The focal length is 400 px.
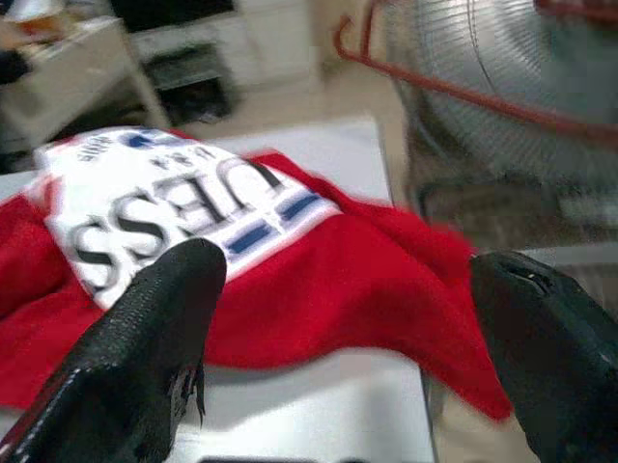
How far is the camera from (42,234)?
24.9 centimetres

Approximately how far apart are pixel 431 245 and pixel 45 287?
0.758 feet

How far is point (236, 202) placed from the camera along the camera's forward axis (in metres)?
0.20

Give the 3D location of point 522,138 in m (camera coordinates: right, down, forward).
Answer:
(0.260, -0.116, 0.480)

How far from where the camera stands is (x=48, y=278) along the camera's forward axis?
24.1 cm

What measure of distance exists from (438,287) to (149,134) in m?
0.19

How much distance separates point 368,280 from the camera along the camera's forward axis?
0.17 meters

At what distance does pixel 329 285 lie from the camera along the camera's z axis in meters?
0.18

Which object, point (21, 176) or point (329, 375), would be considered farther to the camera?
point (21, 176)

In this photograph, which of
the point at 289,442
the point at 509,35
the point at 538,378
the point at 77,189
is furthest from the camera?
the point at 509,35

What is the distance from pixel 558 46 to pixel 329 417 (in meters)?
0.47

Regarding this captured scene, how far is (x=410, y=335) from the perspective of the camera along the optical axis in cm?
16.5

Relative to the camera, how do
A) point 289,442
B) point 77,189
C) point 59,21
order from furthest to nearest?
point 59,21, point 77,189, point 289,442

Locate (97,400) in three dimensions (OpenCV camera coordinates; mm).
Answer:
(-30, 24, 55)

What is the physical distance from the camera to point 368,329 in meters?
0.17

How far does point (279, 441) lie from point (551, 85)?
48.1 centimetres

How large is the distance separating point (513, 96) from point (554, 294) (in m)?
0.46

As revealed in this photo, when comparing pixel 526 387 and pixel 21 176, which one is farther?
pixel 21 176

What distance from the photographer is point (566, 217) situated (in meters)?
0.63

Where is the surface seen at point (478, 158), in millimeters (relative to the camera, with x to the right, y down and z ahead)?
(218, -96, 511)

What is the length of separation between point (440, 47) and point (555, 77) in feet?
0.45

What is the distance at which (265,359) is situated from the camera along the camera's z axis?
0.564 ft

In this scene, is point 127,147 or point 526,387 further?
point 127,147
